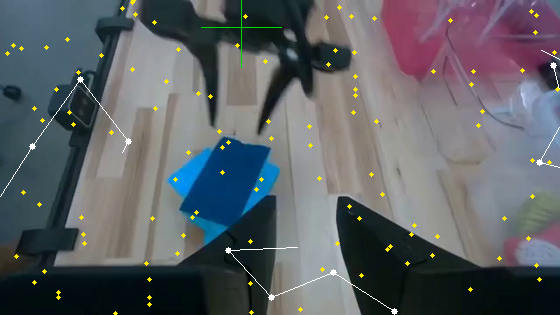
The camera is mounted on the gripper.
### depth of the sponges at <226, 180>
approx. 31.9 centimeters

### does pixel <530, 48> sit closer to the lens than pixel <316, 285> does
no

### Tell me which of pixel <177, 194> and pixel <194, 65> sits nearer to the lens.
pixel <177, 194>

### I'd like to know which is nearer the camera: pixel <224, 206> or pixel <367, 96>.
pixel <224, 206>

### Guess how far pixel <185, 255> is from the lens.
approx. 33.1 centimeters

